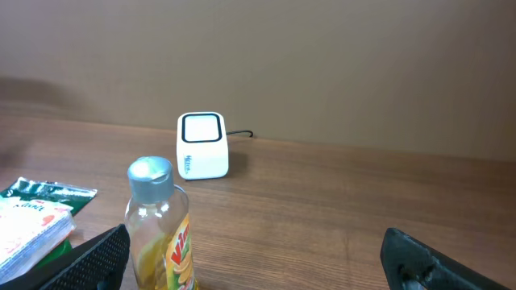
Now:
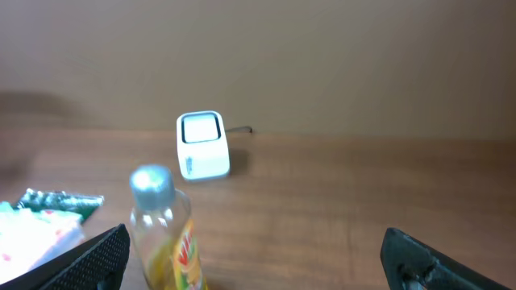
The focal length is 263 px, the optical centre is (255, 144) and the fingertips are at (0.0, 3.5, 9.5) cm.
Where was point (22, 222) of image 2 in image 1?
[10, 211]
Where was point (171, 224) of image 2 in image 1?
[167, 219]
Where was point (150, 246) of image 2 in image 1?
[143, 240]
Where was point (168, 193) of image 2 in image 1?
[168, 187]
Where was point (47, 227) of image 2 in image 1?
[36, 217]
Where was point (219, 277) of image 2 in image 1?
[211, 280]
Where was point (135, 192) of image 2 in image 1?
[132, 184]
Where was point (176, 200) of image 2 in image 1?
[174, 195]
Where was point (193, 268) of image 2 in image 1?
[185, 268]
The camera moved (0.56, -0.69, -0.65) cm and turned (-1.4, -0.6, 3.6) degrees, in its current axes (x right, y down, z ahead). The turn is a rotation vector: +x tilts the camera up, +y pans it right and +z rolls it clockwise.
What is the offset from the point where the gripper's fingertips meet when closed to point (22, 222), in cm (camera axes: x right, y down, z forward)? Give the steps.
In image 1: (10, 211)
Lens distortion: small
Without the rotation = (10, 211) rotated by (1.4, 0.6, -3.6) degrees = (21, 218)
Shift in y = 218 - 222 = -4 px, too small to triangulate
Depth by eye ~ 23.1 cm
Right of the camera ~ -20.8 cm
Down from the camera ~ 7.0 cm
Offset = (right, down, depth) - fingertips = (-20.8, 7.0, 23.1) - (0.0, 3.5, 9.5) = (-20.8, 3.5, 13.6) cm
Between the fingers? no
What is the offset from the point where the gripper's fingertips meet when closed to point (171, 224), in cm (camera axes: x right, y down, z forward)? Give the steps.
In image 1: (167, 219)
Lens distortion: small
Without the rotation = (167, 219) rotated by (1.4, 0.6, -3.6) degrees = (175, 217)
Shift in y = 217 - 224 = -7 px, too small to triangulate
Depth by eye ~ 20.8 cm
Right of the camera = (x - centre x) * depth / focal length = (171 - 255) * 20.8 / 263 = -6.6 cm
Down from the camera = (y - centre y) * depth / focal length = (224 - 144) * 20.8 / 263 = 6.3 cm
Offset = (right, down, depth) - fingertips = (-6.6, 6.3, 20.8) - (0.0, 3.5, 9.5) = (-6.6, 2.8, 11.3) cm
Between the fingers? no
